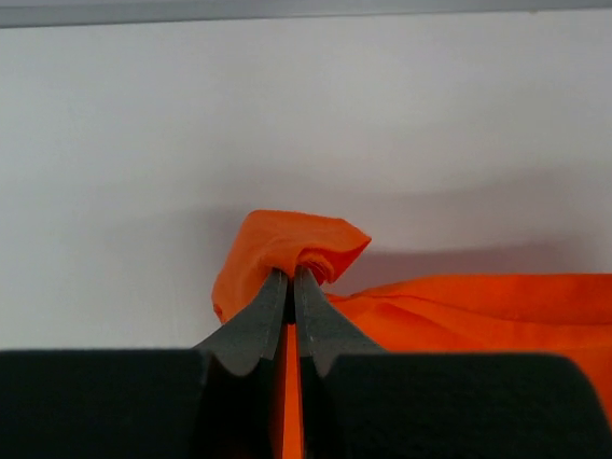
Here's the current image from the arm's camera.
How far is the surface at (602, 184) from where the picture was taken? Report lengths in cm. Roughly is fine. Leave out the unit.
48

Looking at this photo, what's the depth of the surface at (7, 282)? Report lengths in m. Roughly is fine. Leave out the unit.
0.43

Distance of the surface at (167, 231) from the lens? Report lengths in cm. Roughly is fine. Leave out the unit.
45

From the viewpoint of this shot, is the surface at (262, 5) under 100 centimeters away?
Yes.

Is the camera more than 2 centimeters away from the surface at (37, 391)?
Yes.

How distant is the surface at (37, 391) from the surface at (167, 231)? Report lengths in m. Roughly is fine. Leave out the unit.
0.43

